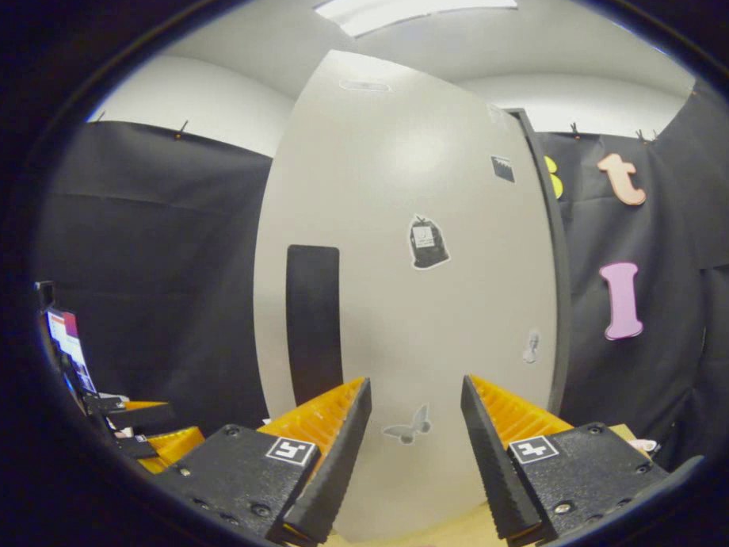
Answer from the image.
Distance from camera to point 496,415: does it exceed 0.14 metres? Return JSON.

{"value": false}

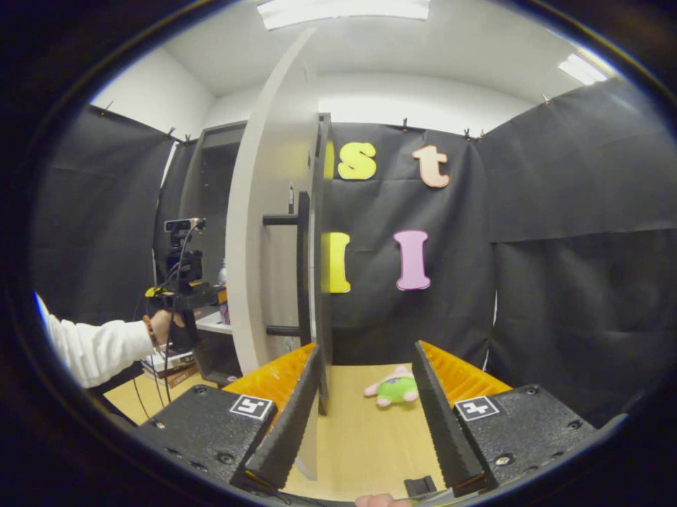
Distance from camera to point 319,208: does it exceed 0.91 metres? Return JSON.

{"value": false}

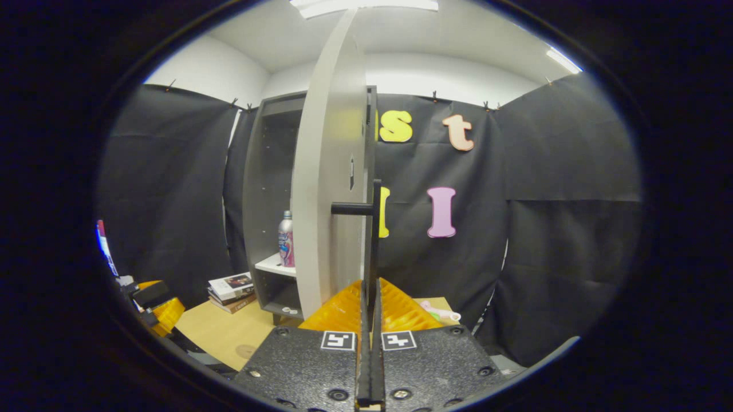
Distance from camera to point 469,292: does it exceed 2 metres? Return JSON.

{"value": false}

